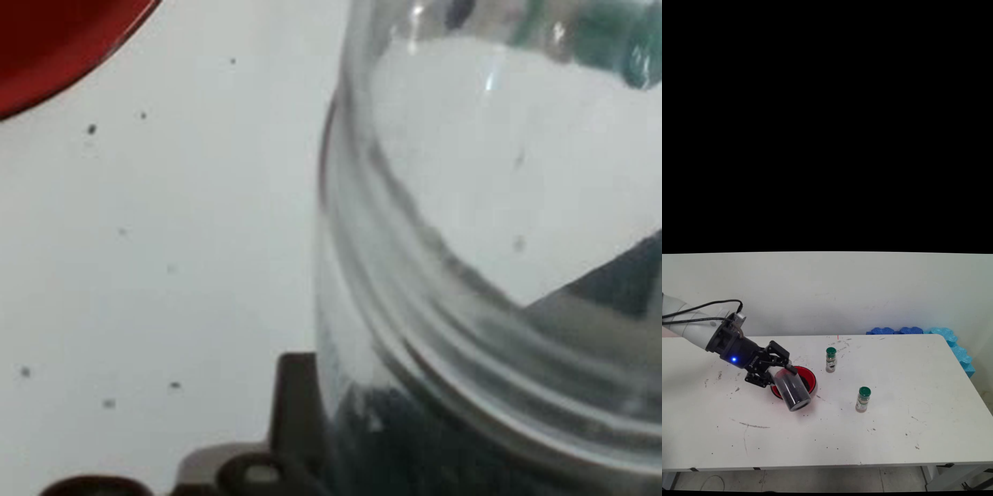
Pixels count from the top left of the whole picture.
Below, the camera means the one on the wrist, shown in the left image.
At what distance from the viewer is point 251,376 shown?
47.6cm

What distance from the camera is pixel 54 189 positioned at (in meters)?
0.359

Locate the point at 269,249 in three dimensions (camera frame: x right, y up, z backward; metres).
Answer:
(-0.022, 0.000, -0.455)

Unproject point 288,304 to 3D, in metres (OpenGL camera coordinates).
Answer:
(-0.016, -0.021, -0.477)

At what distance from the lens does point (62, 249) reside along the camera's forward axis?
0.371 metres

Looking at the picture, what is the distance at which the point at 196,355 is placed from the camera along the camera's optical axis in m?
0.443

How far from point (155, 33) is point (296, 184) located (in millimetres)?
101

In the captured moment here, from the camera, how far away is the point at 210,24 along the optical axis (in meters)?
0.388

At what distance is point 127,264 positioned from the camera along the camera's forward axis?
396 millimetres

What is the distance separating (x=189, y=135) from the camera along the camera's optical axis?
1.306ft

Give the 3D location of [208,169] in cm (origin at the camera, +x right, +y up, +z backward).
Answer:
(-3.9, 2.5, -41.2)

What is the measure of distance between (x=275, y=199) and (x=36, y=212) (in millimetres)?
109

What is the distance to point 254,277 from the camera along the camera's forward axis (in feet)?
1.487

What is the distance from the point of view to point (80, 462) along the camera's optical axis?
0.414 m
